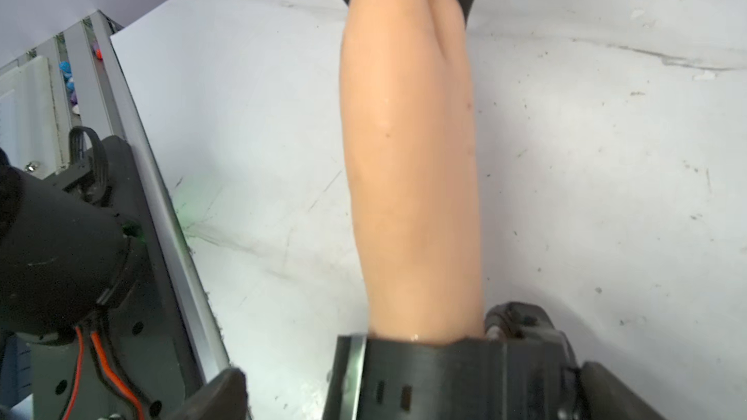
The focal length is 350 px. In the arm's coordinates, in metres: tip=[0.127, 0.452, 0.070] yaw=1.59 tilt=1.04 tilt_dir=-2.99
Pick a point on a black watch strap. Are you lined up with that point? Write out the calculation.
Black watch strap: at (490, 408)
Spot straight below the gripper: (409, 383)
Offset right in the image ~ 0.021 m
Offset up in the image ~ -0.006 m
Image right, in the arm's axes = (cos(yaw), sin(yaw)) = (cos(1.59), sin(1.59)) = (-0.019, 1.000)
Image up, in the arm's axes = (-sin(yaw), cos(yaw)) = (-1.000, -0.019)
Move = offset right * image right + offset up * image up = 0.021 * (-0.019, 1.000) + (-0.006) * (-1.000, -0.019) = (0.006, 0.021) m
Goal = tip + move = (0.127, 0.452) + (0.006, 0.021) = (0.133, 0.473) m
Distance to move = sqrt(0.006**2 + 0.021**2) = 0.022 m
Lined up (within 0.02 m)? 0.022 >= 0.02, so no
